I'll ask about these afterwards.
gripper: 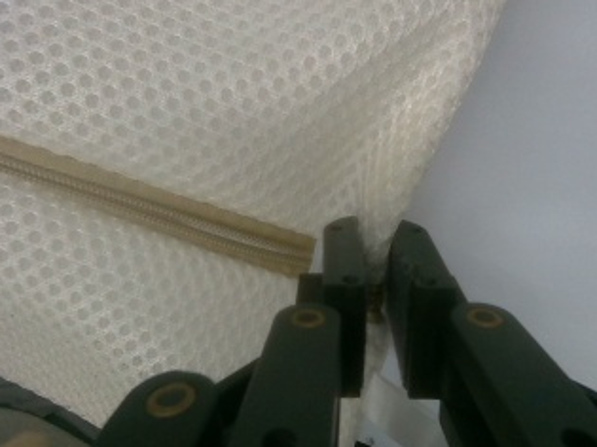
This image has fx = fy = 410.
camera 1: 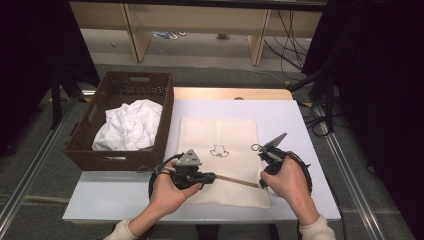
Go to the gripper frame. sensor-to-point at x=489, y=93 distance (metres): 0.144
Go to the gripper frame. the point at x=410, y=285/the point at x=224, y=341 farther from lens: point at x=224, y=341
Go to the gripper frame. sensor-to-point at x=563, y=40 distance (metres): 0.134
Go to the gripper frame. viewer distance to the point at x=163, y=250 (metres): 0.127
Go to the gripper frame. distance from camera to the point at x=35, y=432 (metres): 0.273
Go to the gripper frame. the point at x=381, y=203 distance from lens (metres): 0.096
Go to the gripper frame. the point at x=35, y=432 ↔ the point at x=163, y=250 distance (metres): 0.230
